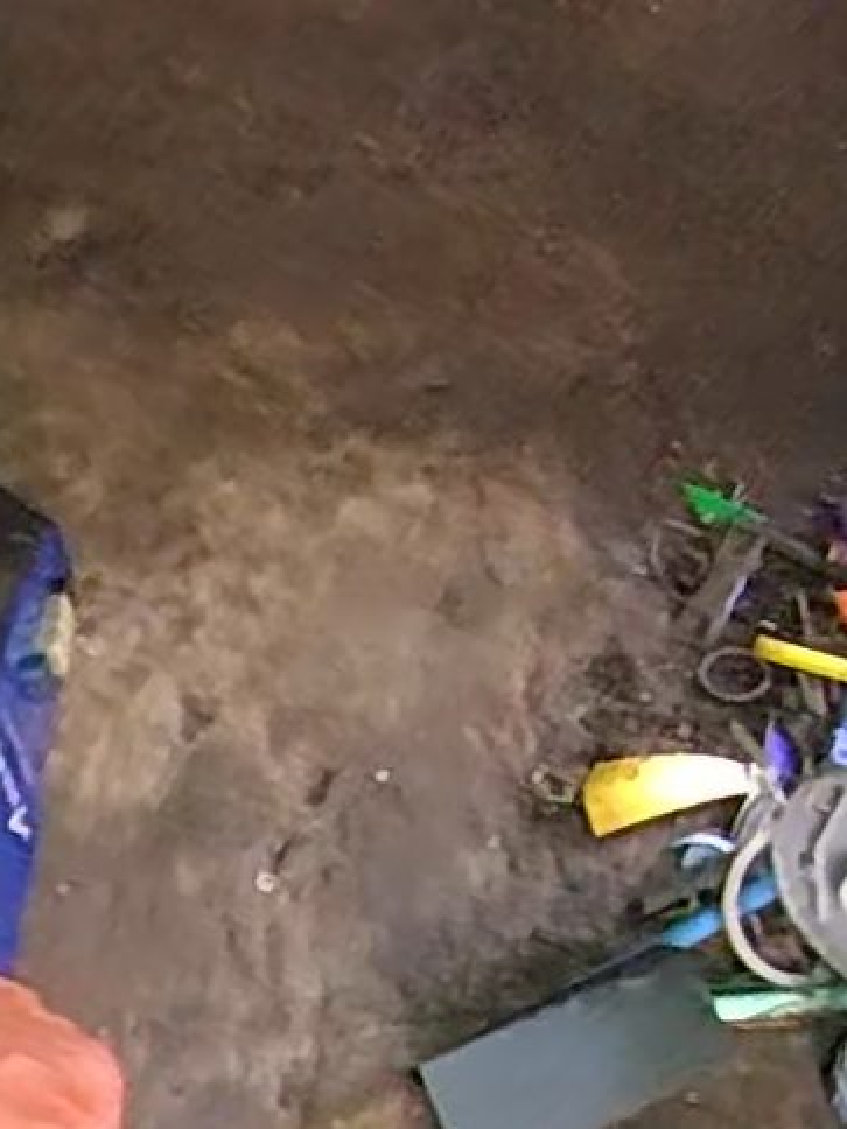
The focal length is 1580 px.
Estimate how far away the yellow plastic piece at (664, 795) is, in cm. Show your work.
Opposite edges: (582, 814), (751, 767)
Physical size ≈ 6.4 cm
Apparent size = √((751 - 582)² + (814 - 767)²) = 175 px
Distance = focal length · physical size / apparent size = 1580 · 6.4 / 175 = 57.8 cm
